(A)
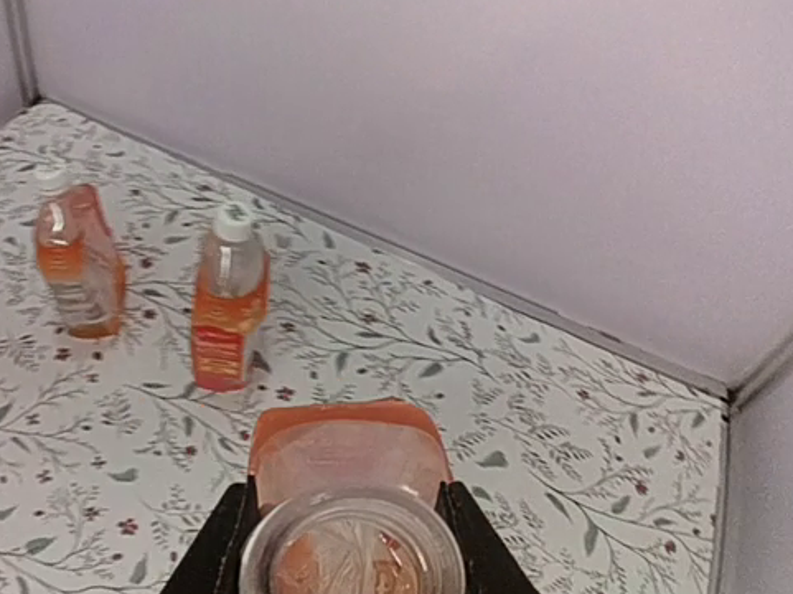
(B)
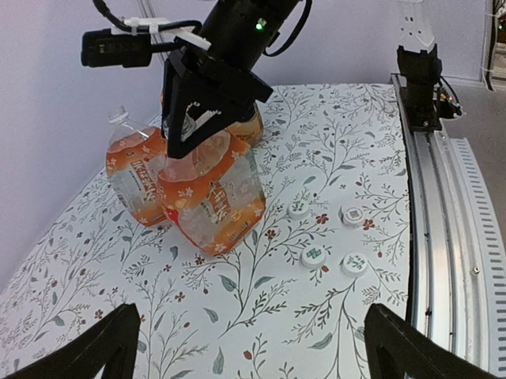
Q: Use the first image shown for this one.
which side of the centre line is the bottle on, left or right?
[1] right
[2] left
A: 2
